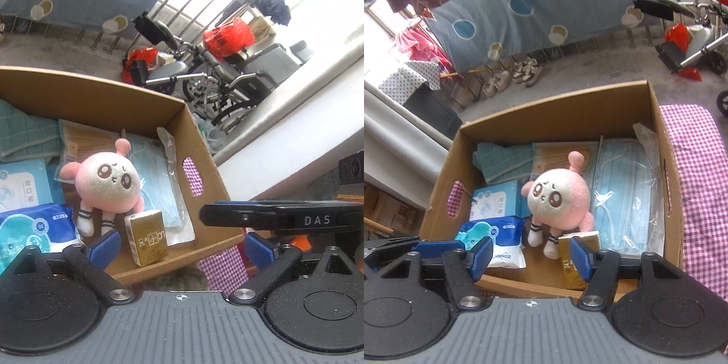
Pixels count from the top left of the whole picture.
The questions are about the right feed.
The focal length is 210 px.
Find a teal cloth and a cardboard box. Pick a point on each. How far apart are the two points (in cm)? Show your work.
Teal cloth: at (503, 159), depth ≈ 41.2 cm
Cardboard box: at (670, 157), depth ≈ 18.6 cm
Difference in the image plane ≈ 20.8 cm
Depth difference = 41.2 − 18.6 = 22.6 cm
Straight-line distance = √(difference in the image plane² + depth difference²) = √(20.8² + 22.6²) = 30.7 cm
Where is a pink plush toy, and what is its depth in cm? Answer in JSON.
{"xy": [559, 201], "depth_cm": 27.4}
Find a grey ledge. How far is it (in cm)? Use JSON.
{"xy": [366, 120], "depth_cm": 79.8}
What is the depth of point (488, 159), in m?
0.420
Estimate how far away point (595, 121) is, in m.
0.322
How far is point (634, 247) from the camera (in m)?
0.247
